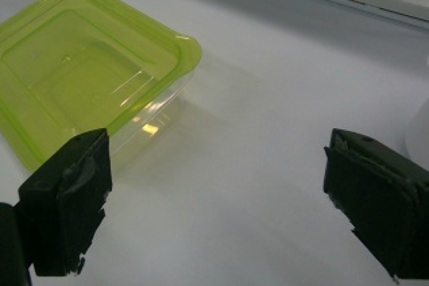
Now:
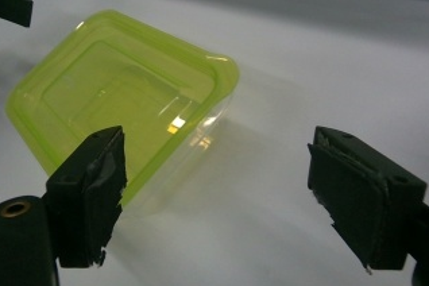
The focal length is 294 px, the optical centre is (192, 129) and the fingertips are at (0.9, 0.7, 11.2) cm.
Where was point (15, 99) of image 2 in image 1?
out of view
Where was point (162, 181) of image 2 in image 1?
[116, 150]
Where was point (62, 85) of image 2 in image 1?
[25, 51]
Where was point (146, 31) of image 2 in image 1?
[117, 5]
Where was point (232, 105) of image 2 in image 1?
[190, 86]
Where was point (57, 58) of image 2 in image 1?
[22, 21]
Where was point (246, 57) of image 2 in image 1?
[206, 43]
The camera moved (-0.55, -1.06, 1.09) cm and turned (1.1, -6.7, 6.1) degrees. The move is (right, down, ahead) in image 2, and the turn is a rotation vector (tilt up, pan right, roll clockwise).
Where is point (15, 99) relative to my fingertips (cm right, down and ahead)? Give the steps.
Same point in image 1: out of view, so can't triangulate
Depth ~ 21.0 cm
Right of the camera = (x - centre x) * depth / focal length = (15 - 192) * 21.0 / 294 = -12.6 cm
Down from the camera = (y - centre y) * depth / focal length = (99 - 129) * 21.0 / 294 = -2.1 cm
From the fingertips = (right, down, depth) - fingertips = (-12.6, -2.1, 21.0) - (0.9, 0.7, 11.2) = (-13.5, -2.8, 9.8) cm
Would closing now pinch that exact spot? no
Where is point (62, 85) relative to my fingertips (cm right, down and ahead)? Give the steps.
Same point in image 1: (25, 51)
Lens distortion: small
Corrected for the turn = (25, 51) rotated by (-1.1, 6.7, -6.1) degrees = (62, 77)
Disparity in y = 77 - 85 = -8 px, too small to triangulate
Depth ~ 25.9 cm
Right of the camera = (x - centre x) * depth / focal length = (62 - 192) * 25.9 / 294 = -11.5 cm
Down from the camera = (y - centre y) * depth / focal length = (85 - 129) * 25.9 / 294 = -3.9 cm
From the fingertips = (right, down, depth) - fingertips = (-11.5, -3.9, 25.9) - (0.9, 0.7, 11.2) = (-12.4, -4.6, 14.7) cm
Would closing now pinch that exact spot? no
